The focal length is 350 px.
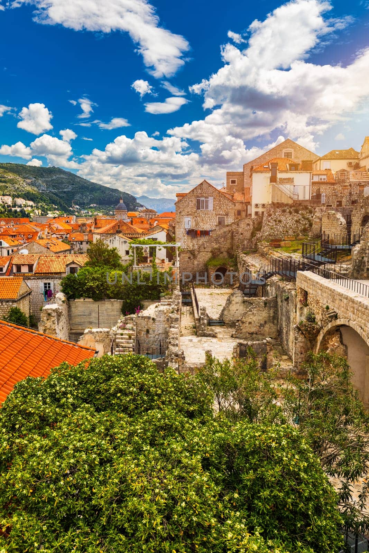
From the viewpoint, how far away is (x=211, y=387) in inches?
288

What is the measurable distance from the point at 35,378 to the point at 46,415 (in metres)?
1.26

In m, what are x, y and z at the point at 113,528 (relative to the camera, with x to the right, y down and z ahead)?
(-0.71, 2.52, 3.46)

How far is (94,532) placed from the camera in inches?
138

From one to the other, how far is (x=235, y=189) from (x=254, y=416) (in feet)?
153

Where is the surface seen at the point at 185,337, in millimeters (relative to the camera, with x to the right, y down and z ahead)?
(36, 3145, 17844)

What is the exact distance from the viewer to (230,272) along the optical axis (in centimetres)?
3294

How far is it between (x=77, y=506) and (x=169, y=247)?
33.9 meters

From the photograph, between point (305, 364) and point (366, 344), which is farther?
point (366, 344)

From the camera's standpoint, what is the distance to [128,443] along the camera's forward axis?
4.45 metres

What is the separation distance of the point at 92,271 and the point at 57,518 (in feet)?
70.9

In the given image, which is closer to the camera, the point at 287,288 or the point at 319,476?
the point at 319,476

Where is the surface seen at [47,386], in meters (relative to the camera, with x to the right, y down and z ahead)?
(-2.28, 1.83, 5.78)

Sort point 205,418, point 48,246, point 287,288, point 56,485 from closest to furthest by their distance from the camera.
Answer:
point 56,485 < point 205,418 < point 287,288 < point 48,246

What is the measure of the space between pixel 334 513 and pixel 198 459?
1735 mm

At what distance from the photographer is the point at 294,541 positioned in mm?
3904

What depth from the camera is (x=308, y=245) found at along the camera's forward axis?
26984 millimetres

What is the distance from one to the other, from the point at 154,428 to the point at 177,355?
6.98m

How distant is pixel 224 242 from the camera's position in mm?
35906

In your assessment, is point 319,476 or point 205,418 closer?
point 319,476

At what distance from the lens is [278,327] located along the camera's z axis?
17.9m

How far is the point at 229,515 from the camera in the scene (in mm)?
3793

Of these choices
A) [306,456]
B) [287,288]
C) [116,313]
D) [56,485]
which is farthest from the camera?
[116,313]
